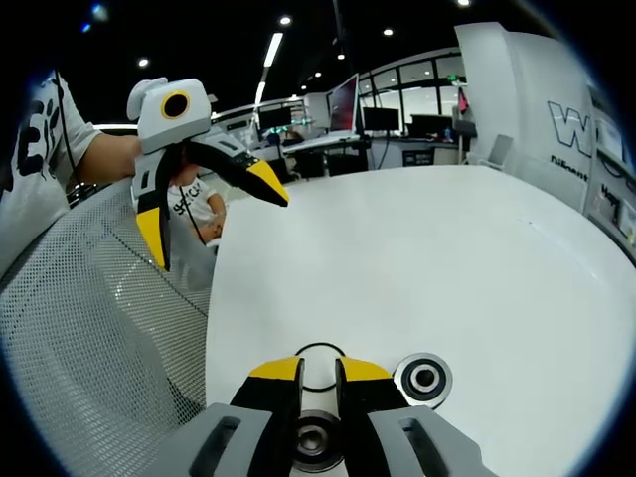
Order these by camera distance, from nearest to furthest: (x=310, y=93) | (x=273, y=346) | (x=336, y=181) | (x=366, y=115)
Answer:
1. (x=273, y=346)
2. (x=336, y=181)
3. (x=366, y=115)
4. (x=310, y=93)

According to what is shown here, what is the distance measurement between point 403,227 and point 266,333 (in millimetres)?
244

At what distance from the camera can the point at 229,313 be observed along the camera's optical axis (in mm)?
198

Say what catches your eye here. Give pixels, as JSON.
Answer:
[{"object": "wheel", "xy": [316, 440]}]

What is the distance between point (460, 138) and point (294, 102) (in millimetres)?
3231

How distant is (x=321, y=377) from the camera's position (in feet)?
0.44

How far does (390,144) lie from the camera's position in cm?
153.0

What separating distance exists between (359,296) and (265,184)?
0.435 ft

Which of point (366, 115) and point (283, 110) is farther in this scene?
point (283, 110)

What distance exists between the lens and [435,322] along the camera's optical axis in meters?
0.16

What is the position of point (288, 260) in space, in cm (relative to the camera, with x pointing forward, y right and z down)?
(26.3, -3.9, 0.8)

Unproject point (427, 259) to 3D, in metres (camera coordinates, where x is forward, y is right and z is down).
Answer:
(0.230, 0.130, 0.007)

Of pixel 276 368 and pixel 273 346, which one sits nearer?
pixel 276 368

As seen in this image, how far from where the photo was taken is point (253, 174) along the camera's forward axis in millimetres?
157

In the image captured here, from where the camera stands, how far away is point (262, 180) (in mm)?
157

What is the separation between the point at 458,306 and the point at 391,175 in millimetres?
500

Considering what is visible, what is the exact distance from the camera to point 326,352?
153 millimetres

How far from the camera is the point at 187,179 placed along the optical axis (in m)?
0.20
